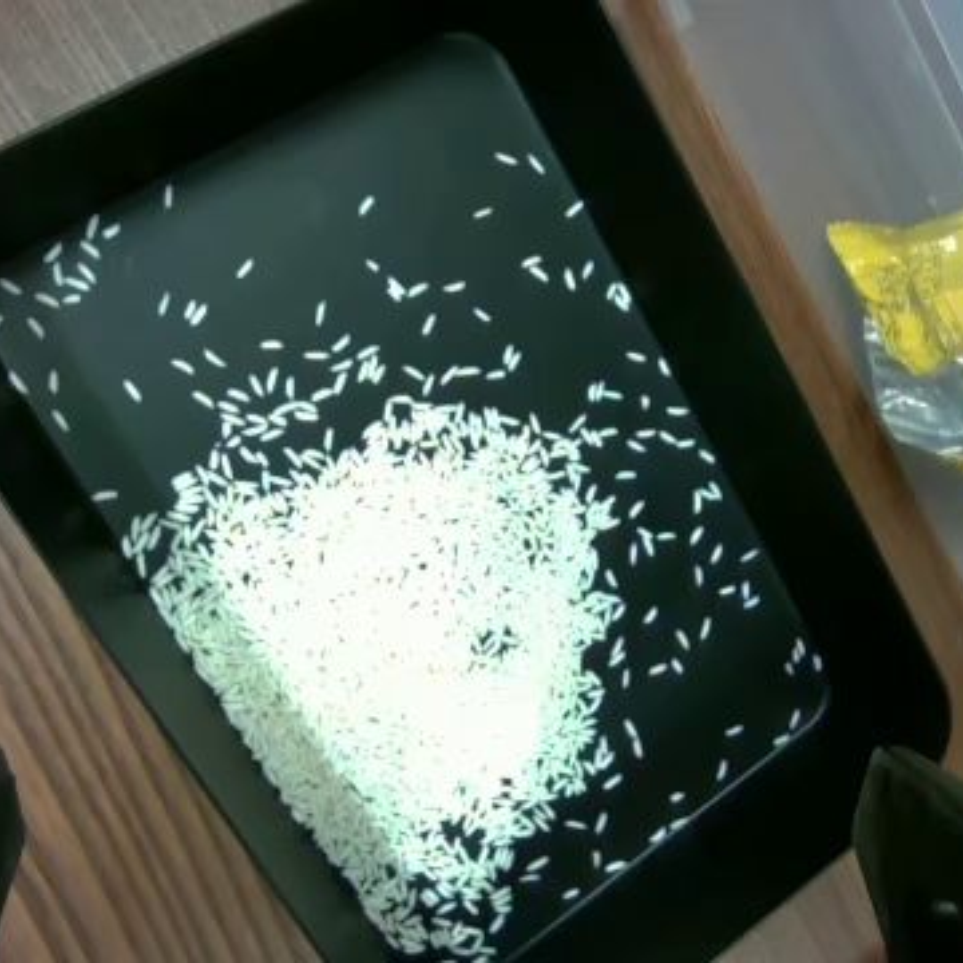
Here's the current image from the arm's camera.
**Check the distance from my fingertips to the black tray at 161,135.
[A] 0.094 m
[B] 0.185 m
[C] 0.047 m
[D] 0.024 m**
B

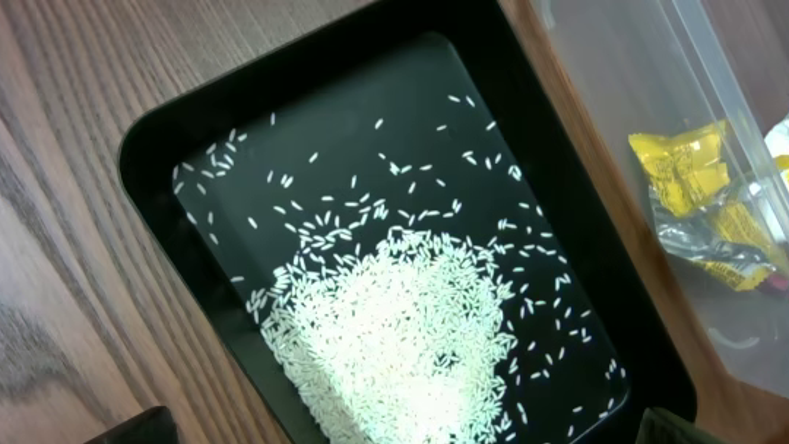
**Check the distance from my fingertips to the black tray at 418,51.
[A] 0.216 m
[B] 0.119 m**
A

